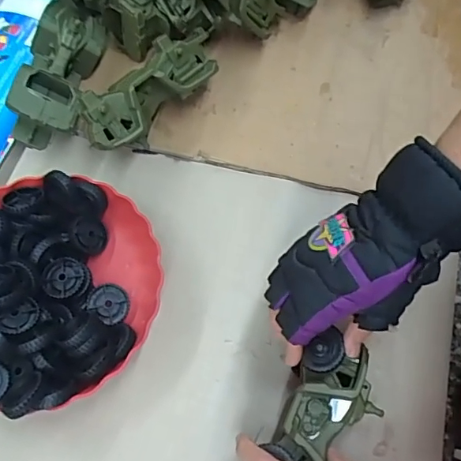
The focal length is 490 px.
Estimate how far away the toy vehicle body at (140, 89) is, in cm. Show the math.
Edge pixels: (80, 130), (207, 37)
Physical size ~ 18.6 cm
Size in the image = sqrt((207 - 80)**2 + (130 - 37)**2) = 157 px
Distance = focal length * physical size / size in the image = 490 * 18.6 / 157 = 58.1 cm
